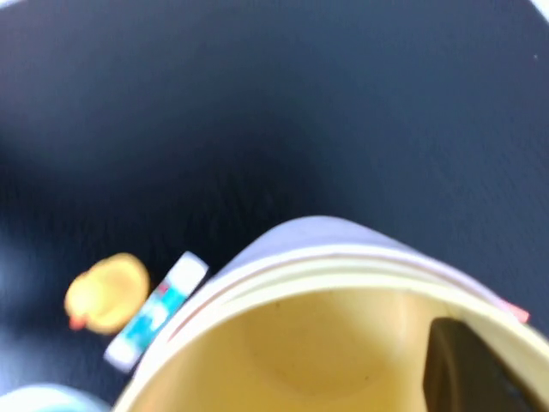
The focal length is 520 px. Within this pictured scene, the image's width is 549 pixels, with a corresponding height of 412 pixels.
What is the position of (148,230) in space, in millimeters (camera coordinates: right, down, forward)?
(-87, 14, 382)

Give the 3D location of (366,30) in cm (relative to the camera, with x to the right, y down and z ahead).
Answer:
(8.5, -15.5, 44.5)

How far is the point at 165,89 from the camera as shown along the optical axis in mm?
425

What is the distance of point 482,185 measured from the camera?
0.401 meters

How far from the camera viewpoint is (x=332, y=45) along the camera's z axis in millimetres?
440

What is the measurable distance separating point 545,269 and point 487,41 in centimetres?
19.6

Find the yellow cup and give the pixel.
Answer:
[317,343]

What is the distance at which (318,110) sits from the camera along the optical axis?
0.420 meters

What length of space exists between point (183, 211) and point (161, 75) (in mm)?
123

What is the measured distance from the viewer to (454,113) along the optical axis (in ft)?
1.372

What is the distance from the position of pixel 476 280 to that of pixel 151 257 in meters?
0.231

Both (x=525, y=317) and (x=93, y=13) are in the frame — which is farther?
(x=93, y=13)

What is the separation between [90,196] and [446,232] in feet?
0.879

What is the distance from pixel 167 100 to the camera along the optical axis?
421mm

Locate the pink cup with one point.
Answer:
[317,236]

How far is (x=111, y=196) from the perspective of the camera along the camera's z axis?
39.3 cm

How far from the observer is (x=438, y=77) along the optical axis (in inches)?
16.86
